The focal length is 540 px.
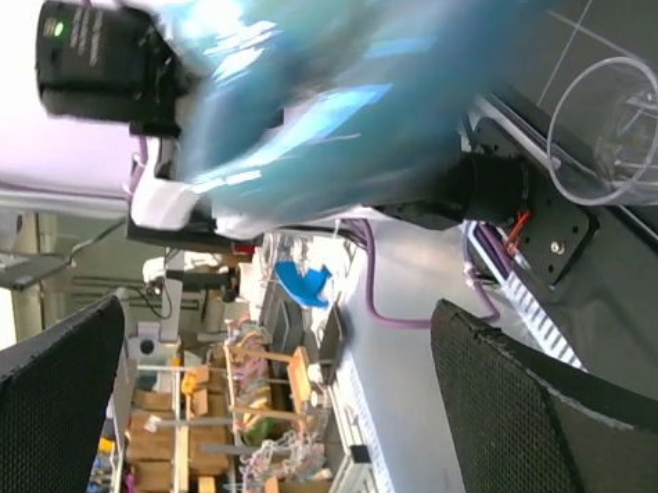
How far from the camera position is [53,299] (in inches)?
160.29

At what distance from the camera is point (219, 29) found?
10.9 cm

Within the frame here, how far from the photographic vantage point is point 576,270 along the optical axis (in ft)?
1.455

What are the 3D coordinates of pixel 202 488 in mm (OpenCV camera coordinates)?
(-889, 1705, 3748)

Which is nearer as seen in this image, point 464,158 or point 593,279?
point 593,279

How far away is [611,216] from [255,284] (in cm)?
117.8

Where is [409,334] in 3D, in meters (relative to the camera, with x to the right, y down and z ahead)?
(0.103, 0.114, 0.715)

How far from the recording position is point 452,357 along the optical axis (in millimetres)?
133

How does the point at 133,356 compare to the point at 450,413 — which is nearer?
the point at 450,413

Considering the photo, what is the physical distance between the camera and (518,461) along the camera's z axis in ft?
0.315

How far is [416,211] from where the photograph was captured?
1.483 feet

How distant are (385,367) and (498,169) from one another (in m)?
0.379

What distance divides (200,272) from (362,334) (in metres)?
0.720

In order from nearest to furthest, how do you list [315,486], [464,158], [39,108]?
1. [464,158]
2. [39,108]
3. [315,486]

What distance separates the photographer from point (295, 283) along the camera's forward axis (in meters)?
1.072

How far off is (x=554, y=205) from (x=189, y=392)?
4.232 metres

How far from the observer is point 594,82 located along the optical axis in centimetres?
34.9

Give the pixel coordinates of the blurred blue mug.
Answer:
(395, 39)
